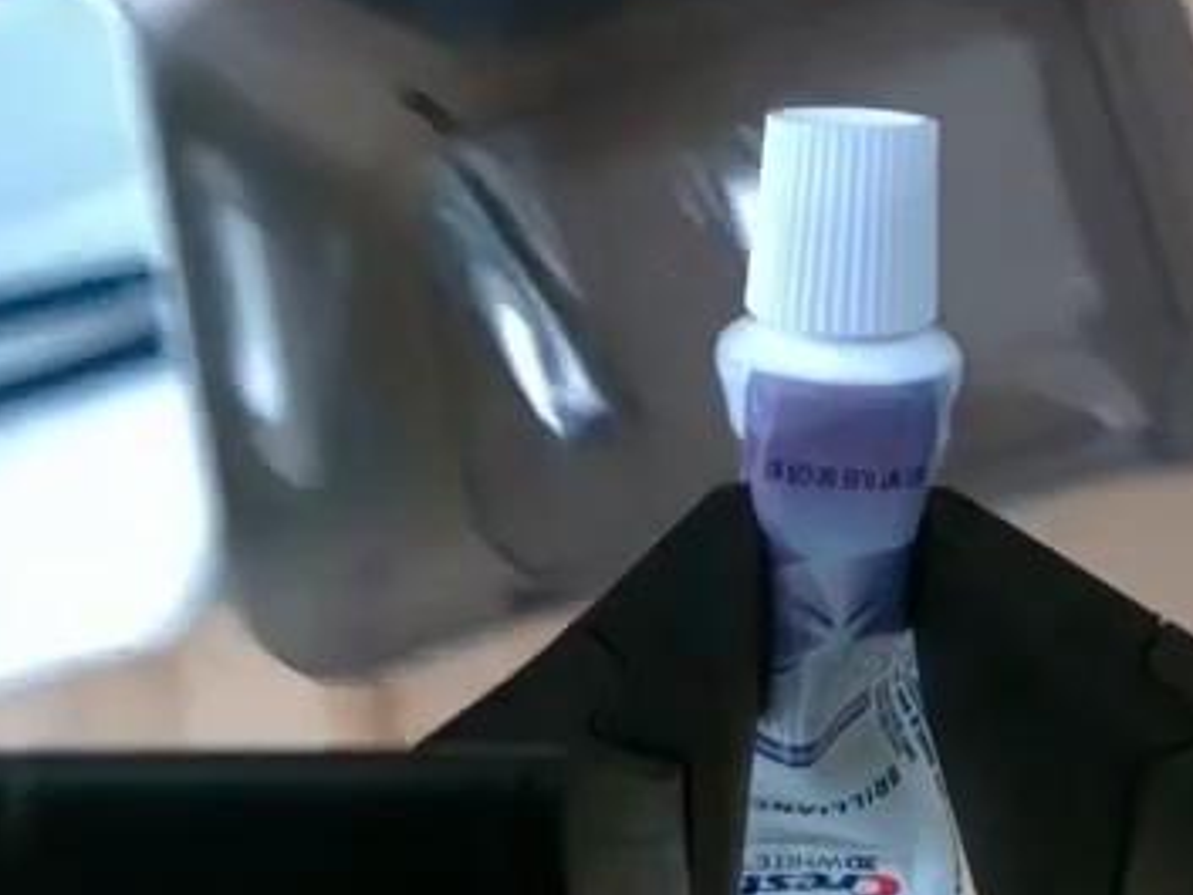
Q: I'd like to know the width of the white cap at 846,248. I need it in millimetres. No need to be exact.
A: 14 millimetres
